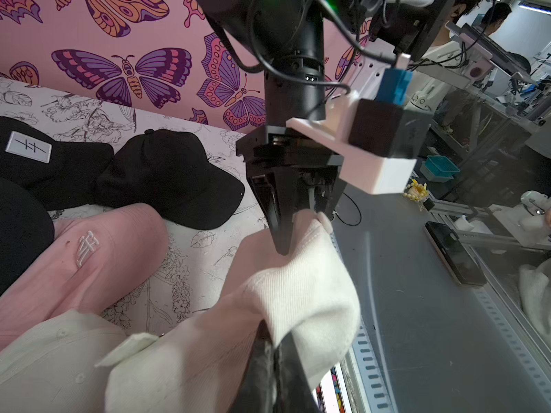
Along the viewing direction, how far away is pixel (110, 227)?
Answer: ~0.333 m.
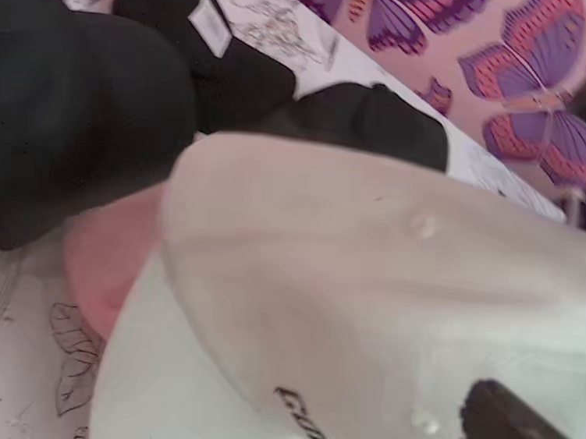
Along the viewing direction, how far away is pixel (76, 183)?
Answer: ~0.356 m.
